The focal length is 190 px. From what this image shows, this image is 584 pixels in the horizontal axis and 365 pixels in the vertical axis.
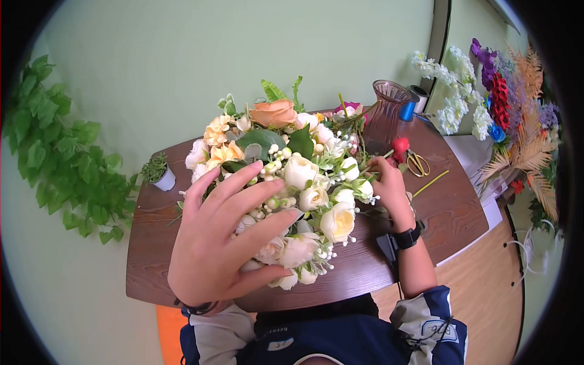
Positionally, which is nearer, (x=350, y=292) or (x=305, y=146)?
(x=305, y=146)

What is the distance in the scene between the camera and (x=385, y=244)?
32.2 cm

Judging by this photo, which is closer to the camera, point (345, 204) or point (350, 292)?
point (345, 204)

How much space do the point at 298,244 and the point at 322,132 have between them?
14.5 centimetres

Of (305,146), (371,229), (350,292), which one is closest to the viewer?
(305,146)

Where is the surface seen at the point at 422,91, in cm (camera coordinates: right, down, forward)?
(54.7, -37.7, 52.3)

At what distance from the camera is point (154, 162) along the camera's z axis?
50.4 cm

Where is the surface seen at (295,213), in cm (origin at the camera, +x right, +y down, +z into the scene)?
(0.9, 2.3, 15.6)

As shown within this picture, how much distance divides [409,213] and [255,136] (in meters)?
0.304

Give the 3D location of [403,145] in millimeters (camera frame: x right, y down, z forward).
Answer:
(269, -93, 354)

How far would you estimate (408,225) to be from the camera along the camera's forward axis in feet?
0.948

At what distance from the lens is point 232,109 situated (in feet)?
0.678

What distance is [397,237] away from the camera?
0.313 metres

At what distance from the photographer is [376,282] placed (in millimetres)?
336

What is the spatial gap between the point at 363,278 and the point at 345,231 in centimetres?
28.2

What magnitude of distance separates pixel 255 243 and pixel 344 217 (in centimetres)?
7.3

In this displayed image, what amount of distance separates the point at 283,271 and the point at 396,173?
11.46 inches

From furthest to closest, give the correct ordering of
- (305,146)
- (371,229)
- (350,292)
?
(371,229), (350,292), (305,146)

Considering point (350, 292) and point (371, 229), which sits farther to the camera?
point (371, 229)

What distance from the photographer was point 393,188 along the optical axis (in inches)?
12.00

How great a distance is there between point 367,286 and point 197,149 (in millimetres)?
404

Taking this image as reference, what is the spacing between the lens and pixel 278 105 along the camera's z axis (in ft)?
0.643

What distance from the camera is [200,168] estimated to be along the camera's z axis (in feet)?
0.644
